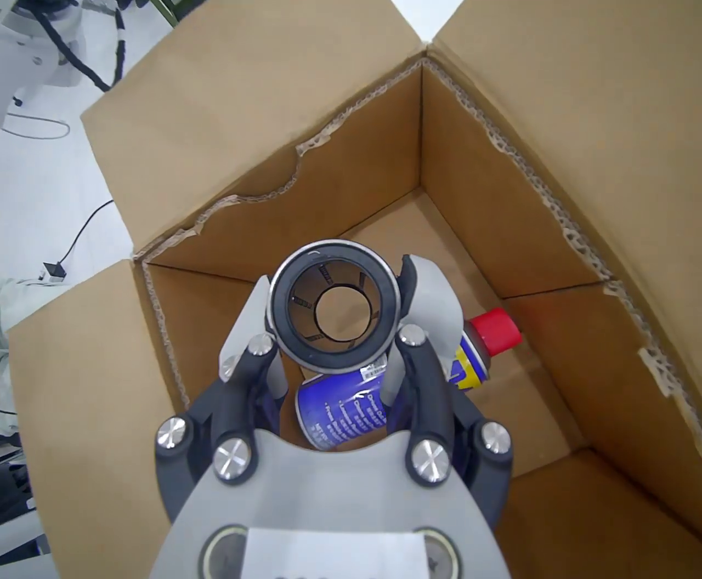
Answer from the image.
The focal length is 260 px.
A hand reaching in from which edge of the photo is less likely to knock the box @ [527, 151], left or right? Answer: left
Is the left half of the image free of the part of the box @ [527, 151]? Answer: yes
